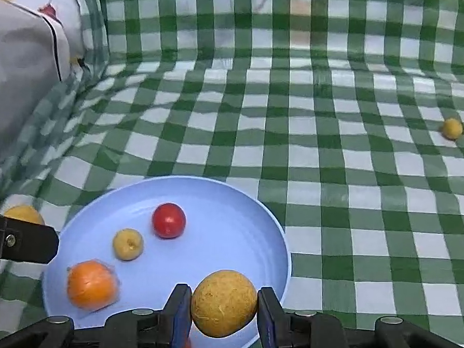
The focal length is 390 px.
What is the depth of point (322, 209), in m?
0.357
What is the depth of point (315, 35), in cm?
56.5
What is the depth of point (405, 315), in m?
0.270
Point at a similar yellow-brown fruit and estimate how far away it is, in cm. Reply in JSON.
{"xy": [223, 306], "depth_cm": 13.2}
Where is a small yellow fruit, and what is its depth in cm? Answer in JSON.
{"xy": [452, 128], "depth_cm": 41.6}
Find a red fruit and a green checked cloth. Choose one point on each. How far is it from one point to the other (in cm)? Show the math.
Red fruit: at (169, 220), depth ≈ 32.8 cm
Green checked cloth: at (384, 272), depth ≈ 30.2 cm
Offset in the image plane ≈ 18.5 cm
Depth offset = 32.8 − 30.2 = 2.6 cm
Distance = √(offset in the image plane² + depth offset²) = √(18.5² + 2.6²) = 18.7 cm
